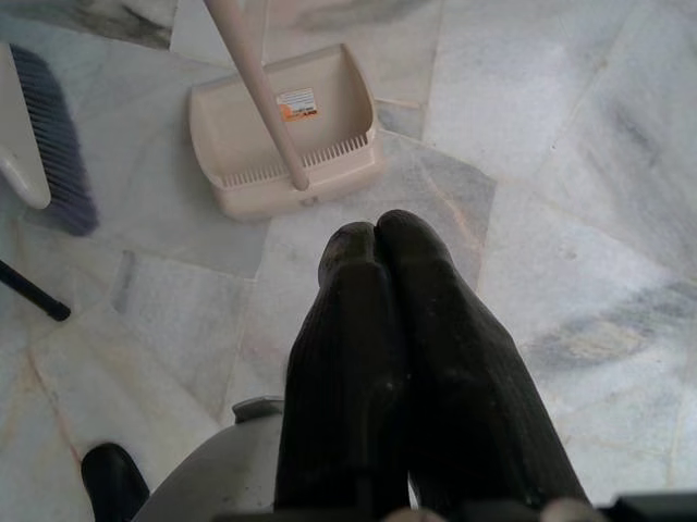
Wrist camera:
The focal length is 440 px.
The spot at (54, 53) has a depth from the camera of 0.716 m.
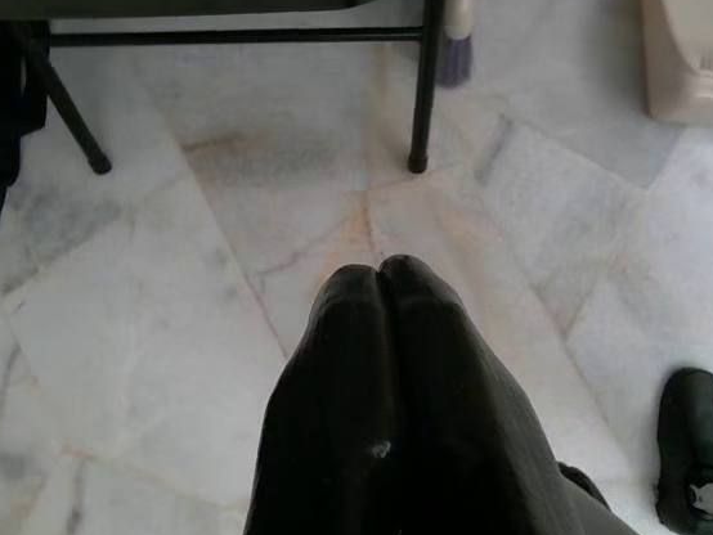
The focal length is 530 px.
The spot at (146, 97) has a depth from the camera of 0.673 m.
